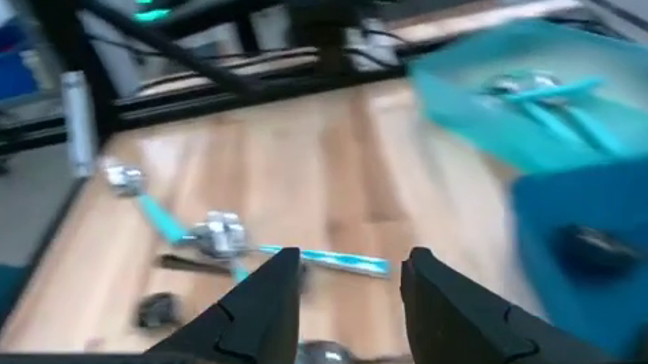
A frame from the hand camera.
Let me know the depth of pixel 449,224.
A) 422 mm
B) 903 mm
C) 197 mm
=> A
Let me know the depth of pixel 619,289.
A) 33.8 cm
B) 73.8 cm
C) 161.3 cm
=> A
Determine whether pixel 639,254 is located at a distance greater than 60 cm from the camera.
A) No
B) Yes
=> A
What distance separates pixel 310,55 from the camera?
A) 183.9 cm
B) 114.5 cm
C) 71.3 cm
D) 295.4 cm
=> C
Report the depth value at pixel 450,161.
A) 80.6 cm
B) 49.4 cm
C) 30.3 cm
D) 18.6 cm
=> B
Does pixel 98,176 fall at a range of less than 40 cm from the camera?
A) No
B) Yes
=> A
